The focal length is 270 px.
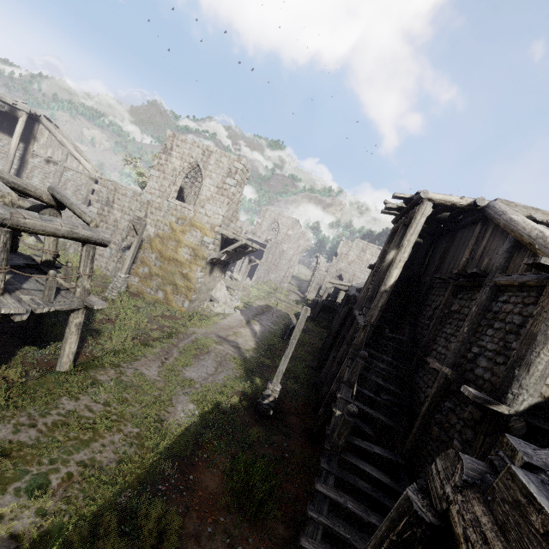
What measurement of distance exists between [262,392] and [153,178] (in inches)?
628

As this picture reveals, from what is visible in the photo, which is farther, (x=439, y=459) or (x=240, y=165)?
(x=240, y=165)

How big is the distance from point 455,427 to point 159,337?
13.2 m

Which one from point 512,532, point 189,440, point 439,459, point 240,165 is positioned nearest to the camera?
point 512,532

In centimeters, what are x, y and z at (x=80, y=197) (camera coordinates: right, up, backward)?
(-1793, 708, -2533)

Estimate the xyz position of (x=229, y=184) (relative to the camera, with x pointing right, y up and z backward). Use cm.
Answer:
(-305, 606, -1856)

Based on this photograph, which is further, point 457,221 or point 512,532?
point 457,221

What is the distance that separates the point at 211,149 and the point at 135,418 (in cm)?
1651

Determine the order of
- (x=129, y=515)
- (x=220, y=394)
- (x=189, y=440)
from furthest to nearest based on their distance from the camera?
(x=220, y=394)
(x=189, y=440)
(x=129, y=515)

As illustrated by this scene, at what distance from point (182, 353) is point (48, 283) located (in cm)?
677

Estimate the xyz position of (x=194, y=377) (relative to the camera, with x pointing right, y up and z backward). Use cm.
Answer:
(-347, -447, -1186)

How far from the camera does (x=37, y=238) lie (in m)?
24.4

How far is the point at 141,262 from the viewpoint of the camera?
19359mm

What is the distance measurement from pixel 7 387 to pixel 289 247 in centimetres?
3652

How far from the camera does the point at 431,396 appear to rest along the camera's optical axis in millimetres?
7691

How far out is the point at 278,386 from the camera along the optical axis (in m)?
11.7

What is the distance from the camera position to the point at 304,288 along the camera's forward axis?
47.8m

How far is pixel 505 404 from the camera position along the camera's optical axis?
514 cm

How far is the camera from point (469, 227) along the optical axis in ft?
35.8

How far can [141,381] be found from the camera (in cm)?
1029

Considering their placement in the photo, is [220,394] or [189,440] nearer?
[189,440]

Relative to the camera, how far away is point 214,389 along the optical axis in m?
11.6

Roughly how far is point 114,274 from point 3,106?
1536 centimetres
